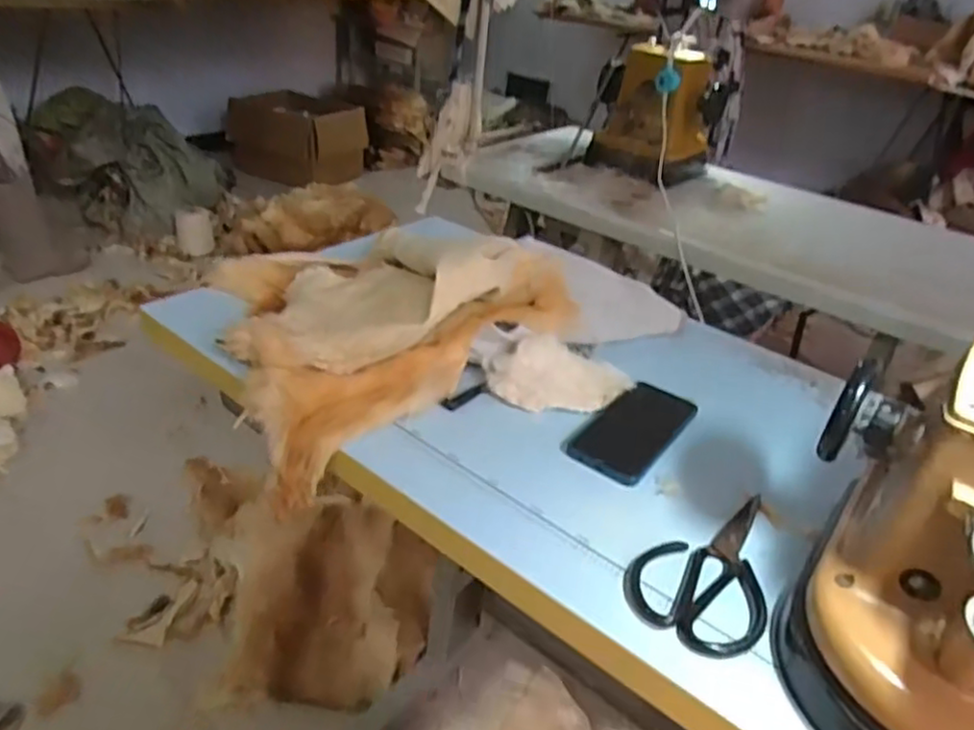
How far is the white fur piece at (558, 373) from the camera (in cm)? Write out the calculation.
Edge pixels: (483, 365), (633, 386)
Actual size parallel to the image plane ≈ 16.9 cm
Size in pixels = √((633 − 483)² + (386 − 365)²) = 151 px
Focal length ≈ 690 px
Distance from the camera = focal length × actual size ÷ size in pixels = 690 × 16.9 ÷ 151 = 77.2 cm
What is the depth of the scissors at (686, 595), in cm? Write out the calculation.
Edge pixels: (747, 501), (747, 652)
Actual size parallel to the image plane ≈ 12.6 cm
Size in pixels = 652 − 501 = 151 px
Distance from the camera = focal length × actual size ÷ size in pixels = 690 × 12.6 ÷ 151 = 57.6 cm
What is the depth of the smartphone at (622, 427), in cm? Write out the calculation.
Edge pixels: (664, 390), (595, 471)
Actual size parallel to the image plane ≈ 11.0 cm
Size in pixels = √((664 − 595)² + (471 − 390)²) = 106 px
Distance from the camera = focal length × actual size ÷ size in pixels = 690 × 11.0 ÷ 106 = 71.6 cm
